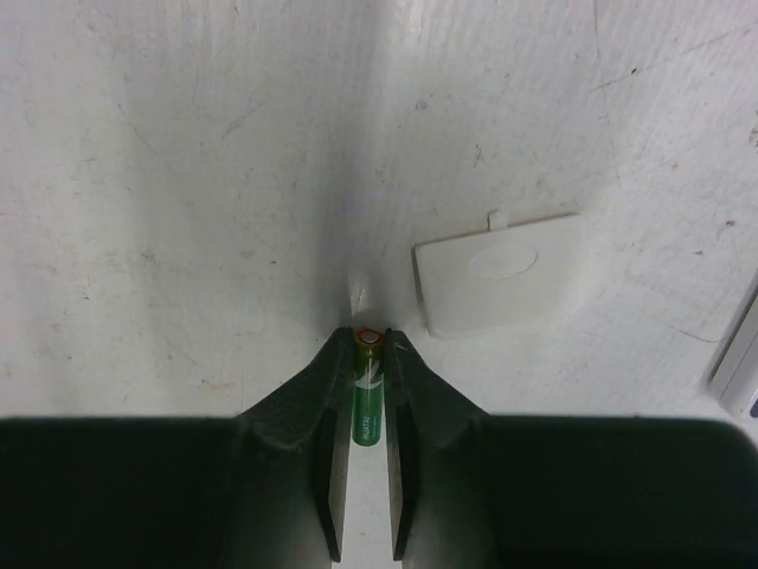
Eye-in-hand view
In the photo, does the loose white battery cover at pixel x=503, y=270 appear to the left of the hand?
no

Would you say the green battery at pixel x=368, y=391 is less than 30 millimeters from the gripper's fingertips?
yes

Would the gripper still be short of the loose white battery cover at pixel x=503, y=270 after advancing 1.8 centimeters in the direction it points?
no

